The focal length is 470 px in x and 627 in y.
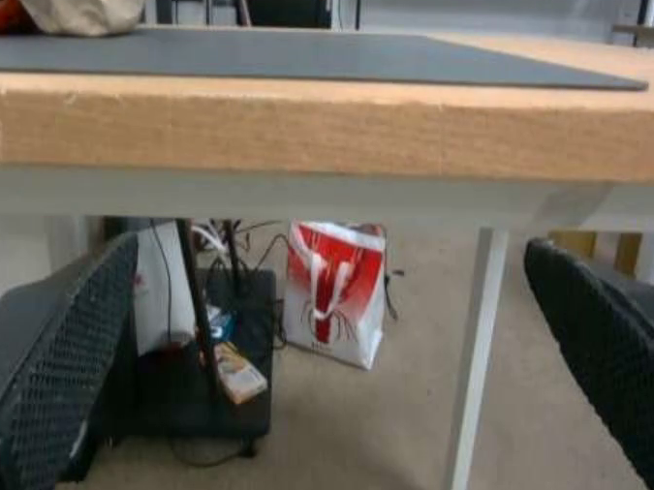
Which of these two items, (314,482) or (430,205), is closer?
(430,205)

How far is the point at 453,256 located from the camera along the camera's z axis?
85.98 inches

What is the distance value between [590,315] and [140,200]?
0.161 meters

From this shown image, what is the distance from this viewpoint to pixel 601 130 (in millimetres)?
177

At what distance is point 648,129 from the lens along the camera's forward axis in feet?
0.584

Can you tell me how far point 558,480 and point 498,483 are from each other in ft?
0.482

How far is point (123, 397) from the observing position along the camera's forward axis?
112.9cm

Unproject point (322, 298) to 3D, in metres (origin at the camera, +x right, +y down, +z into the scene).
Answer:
(-0.015, 0.121, 1.414)

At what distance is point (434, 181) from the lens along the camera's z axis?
0.190m

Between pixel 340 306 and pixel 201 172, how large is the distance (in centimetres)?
123.6

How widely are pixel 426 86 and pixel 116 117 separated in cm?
12.5

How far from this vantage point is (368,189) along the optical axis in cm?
19.0

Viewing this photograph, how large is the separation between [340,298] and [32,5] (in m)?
1.117

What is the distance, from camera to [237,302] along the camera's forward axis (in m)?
1.506

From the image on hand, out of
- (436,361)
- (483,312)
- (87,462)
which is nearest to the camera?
(483,312)

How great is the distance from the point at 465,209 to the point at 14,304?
0.163 m

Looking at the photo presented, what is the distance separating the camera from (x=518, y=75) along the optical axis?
23.5 cm

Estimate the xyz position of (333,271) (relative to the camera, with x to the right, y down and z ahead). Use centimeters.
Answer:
(1.9, 6.0, 139.5)

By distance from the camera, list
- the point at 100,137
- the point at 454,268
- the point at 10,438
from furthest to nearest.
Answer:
the point at 454,268, the point at 100,137, the point at 10,438

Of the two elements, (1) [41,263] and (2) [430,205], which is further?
(1) [41,263]

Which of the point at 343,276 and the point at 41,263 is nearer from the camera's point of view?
the point at 41,263

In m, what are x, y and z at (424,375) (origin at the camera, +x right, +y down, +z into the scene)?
(0.293, 0.295, 1.456)

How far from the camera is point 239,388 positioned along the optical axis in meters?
1.165
